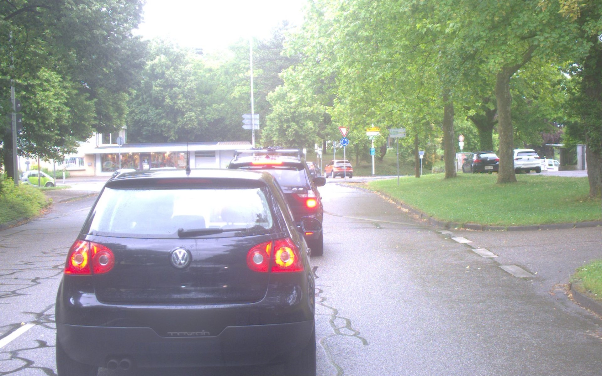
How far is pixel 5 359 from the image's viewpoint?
8.57 m

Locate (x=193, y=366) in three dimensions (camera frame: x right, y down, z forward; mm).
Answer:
(-635, 1092, 6488)

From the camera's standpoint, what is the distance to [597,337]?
31.9 ft

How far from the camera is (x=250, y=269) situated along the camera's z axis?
643 centimetres

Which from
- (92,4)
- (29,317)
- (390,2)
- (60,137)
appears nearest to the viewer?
(29,317)

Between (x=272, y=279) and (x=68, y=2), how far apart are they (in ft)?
80.6

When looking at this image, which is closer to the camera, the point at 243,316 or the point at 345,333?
the point at 243,316

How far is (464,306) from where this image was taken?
37.9ft

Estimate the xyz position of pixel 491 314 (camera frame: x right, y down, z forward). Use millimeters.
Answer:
(1969, 1327, 10994)

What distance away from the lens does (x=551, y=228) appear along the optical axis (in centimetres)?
2262

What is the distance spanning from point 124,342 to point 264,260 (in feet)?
3.22

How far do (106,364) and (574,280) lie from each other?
865 cm

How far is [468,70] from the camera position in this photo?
2579 centimetres

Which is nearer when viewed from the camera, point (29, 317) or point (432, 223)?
point (29, 317)

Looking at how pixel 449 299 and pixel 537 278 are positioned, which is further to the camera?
pixel 537 278

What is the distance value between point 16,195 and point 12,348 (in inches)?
1028

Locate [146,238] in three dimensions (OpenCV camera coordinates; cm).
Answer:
(-97, 34, 680)

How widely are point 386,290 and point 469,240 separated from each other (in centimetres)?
804

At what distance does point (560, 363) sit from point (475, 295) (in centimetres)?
404

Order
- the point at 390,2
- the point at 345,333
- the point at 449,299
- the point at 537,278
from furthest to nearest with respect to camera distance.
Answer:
the point at 390,2 > the point at 537,278 > the point at 449,299 > the point at 345,333

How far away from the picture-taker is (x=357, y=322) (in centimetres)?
1032

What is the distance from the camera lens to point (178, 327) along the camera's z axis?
649cm

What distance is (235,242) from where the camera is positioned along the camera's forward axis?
6637mm
